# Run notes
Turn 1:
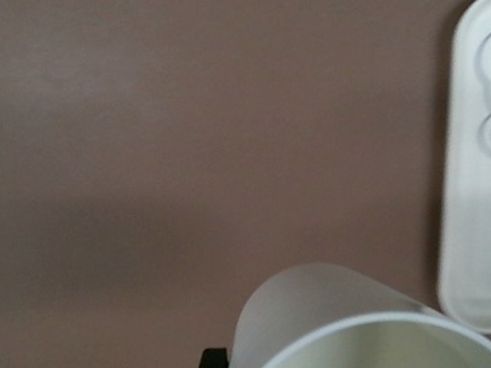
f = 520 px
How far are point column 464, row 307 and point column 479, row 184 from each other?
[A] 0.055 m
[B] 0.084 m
[B]

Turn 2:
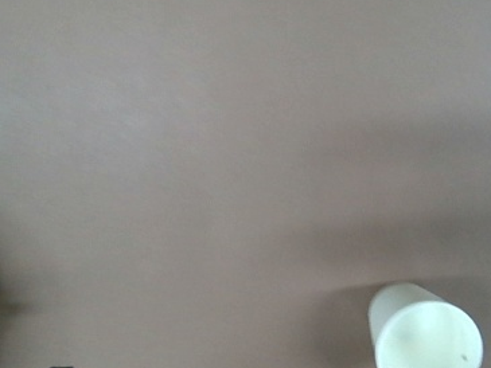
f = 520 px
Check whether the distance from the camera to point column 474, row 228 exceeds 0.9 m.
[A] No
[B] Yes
[A]

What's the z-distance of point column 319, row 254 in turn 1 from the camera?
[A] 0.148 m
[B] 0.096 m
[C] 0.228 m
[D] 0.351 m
[D]

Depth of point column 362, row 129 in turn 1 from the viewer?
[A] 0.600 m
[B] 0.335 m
[B]

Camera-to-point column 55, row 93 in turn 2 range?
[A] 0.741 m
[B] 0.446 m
[B]

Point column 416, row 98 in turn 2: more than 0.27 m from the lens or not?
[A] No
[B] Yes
[B]

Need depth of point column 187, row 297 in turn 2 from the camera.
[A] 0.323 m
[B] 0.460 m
[B]

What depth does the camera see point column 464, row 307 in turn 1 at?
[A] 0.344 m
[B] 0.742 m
[A]

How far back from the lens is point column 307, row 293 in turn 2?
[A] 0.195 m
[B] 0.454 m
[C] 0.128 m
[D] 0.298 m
[B]

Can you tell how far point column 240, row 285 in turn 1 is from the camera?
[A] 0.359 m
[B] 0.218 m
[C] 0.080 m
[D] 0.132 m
[A]

